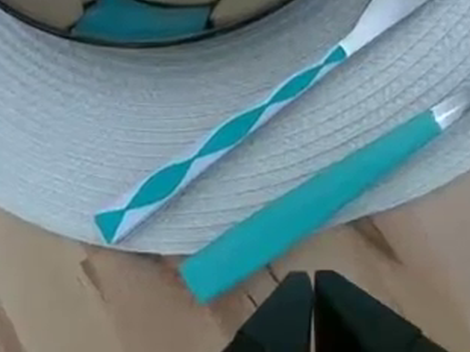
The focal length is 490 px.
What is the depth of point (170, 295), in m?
0.207
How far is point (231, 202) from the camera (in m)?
0.197
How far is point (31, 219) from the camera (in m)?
0.215
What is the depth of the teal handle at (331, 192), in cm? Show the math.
Actual span ≈ 11.0 cm
Opposite edges: (188, 285), (438, 123)
Span in pixels = √((438 − 188)² + (285 − 123)²) = 298 px
Distance from the camera = focal length × actual span / span in pixels = 490 × 11.0 / 298 = 18.1 cm
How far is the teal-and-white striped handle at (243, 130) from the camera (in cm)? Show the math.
Actual span ≈ 11.7 cm
Opposite edges: (100, 231), (347, 58)
Span in pixels = √((347 − 100)² + (231 − 58)²) = 302 px
Distance from the camera = focal length × actual span / span in pixels = 490 × 11.7 / 302 = 19.0 cm
